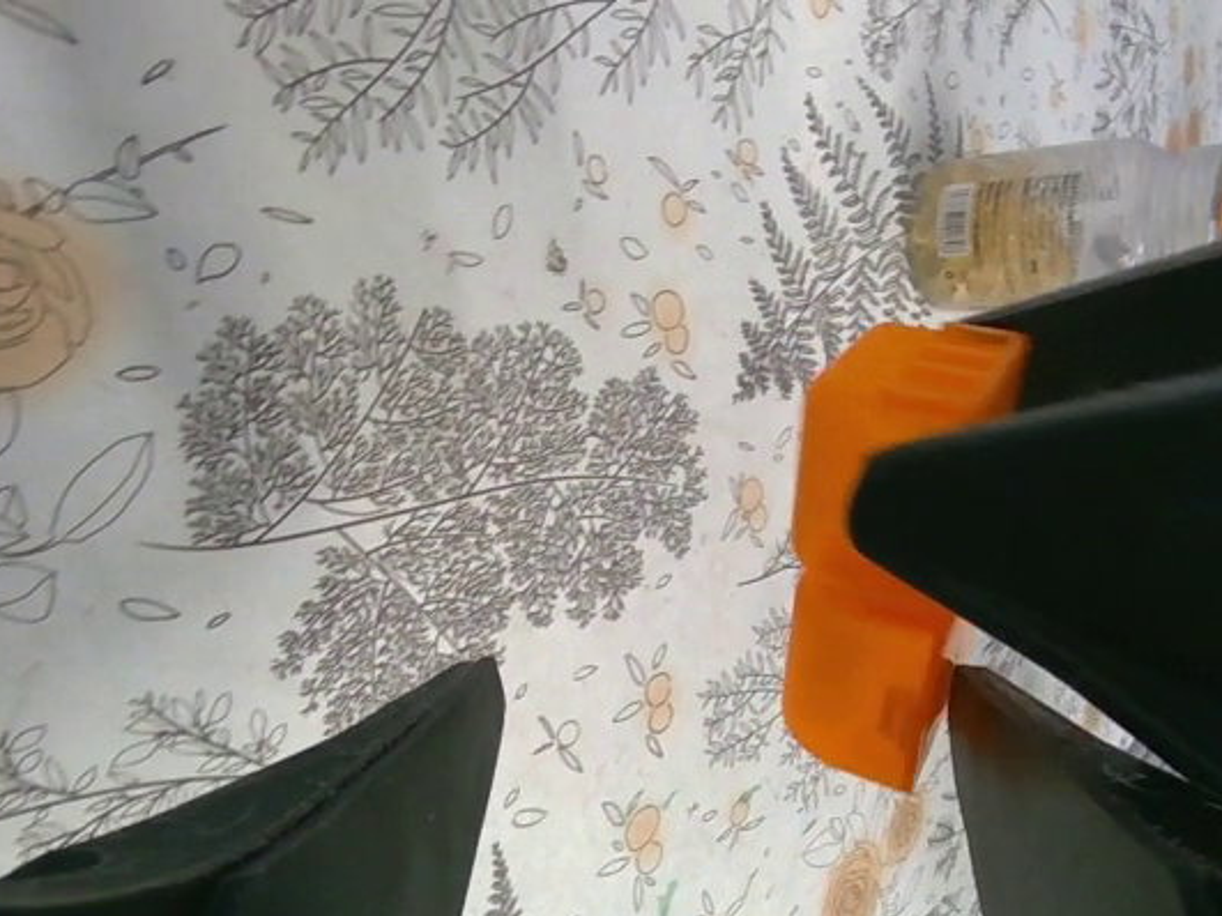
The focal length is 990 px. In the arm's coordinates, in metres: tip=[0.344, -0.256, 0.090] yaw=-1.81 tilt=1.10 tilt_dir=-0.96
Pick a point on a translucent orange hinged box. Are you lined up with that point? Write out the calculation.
Translucent orange hinged box: pixel (921, 380)
Where the gripper would land, going straight down: (719, 687)
Gap right in the image ~ -0.002 m
Gap up in the image ~ 0.045 m
Image right, in the arm's axes = (cos(yaw), sin(yaw)) = (cos(-1.81), sin(-1.81)) = (-0.237, -0.972)
Image up, in the arm's axes = (-sin(yaw), cos(yaw)) = (0.972, -0.237)
Move = gap right * image right + gap up * image up = -0.002 * (-0.237, -0.972) + 0.045 * (0.972, -0.237) = (0.044, -0.009) m
Target = tip + move = (0.344, -0.256) + (0.044, -0.009) = (0.388, -0.265) m
Distance to move = sqrt(0.044**2 + (-0.009)**2) = 0.045 m
Lined up (within 0.02 m)? 0.045 >= 0.02, so no
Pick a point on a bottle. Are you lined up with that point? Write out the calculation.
Bottle: pixel (1036, 219)
Where the gripper would land, going straight down: (719, 687)
Gap right in the image ~ 0.191 m
Gap up in the image ~ 0.102 m
Image right, in the arm's axes = (cos(yaw), sin(yaw)) = (cos(-1.81), sin(-1.81)) = (-0.237, -0.972)
Image up, in the arm's axes = (-sin(yaw), cos(yaw)) = (0.972, -0.237)
Move = gap right * image right + gap up * image up = 0.191 * (-0.237, -0.972) + 0.102 * (0.972, -0.237) = (0.054, -0.210) m
Target = tip + move = (0.344, -0.256) + (0.054, -0.210) = (0.398, -0.466) m
Distance to move = sqrt(0.054**2 + (-0.210)**2) = 0.217 m
Lined up (within 0.02 m)? 0.217 >= 0.02, so no
